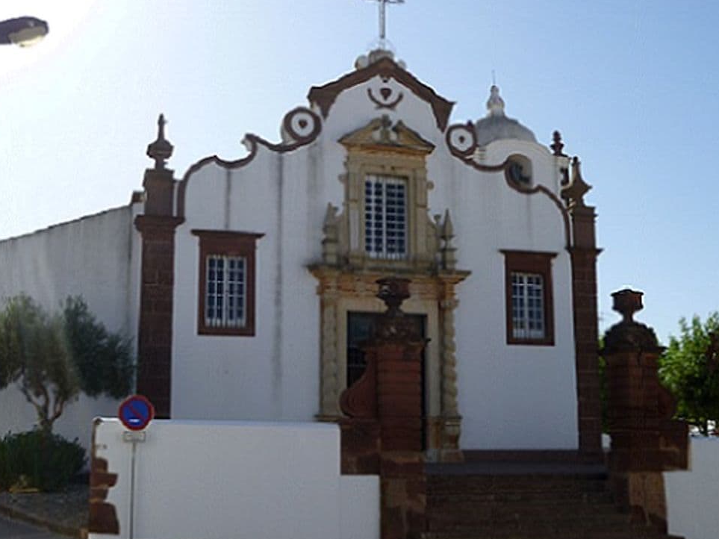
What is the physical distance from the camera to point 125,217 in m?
18.9

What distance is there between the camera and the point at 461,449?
62.5 feet

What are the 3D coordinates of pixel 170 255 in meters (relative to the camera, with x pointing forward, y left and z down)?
(18.05, 3.55, -0.26)

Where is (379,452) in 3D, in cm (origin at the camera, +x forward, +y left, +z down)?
(1315, -27, 249)

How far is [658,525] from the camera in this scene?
14.7 m

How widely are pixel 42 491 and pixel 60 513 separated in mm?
2230

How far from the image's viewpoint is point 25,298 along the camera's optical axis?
683 inches

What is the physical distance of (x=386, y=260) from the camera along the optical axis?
761 inches

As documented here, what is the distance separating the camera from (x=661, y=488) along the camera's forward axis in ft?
48.6

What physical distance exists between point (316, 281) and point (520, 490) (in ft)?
19.6

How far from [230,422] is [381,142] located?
8.42m

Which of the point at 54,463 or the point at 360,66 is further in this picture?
the point at 360,66

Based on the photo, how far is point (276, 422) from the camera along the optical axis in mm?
13017

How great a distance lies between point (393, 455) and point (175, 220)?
7257mm

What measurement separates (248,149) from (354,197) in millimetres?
2306

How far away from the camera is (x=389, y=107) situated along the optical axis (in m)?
20.1

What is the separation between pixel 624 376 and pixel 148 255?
8.72 m

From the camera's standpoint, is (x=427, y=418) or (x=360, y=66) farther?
(x=360, y=66)

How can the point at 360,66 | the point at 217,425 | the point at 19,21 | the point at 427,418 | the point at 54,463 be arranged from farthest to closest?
the point at 360,66 → the point at 427,418 → the point at 54,463 → the point at 217,425 → the point at 19,21

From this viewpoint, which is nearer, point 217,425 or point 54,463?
point 217,425

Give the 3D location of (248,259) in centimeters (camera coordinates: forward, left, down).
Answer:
(1852, 214, -19)

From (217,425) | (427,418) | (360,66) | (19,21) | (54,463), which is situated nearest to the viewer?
(19,21)

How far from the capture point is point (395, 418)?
1329 cm
